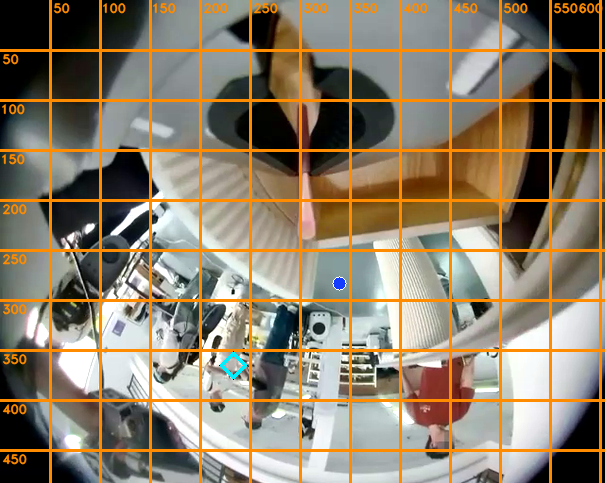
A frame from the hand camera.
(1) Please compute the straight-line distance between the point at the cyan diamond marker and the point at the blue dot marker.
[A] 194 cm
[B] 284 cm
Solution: A
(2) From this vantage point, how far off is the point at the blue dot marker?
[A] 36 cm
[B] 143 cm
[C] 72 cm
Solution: B
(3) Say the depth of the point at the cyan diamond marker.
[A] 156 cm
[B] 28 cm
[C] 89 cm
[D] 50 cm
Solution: A
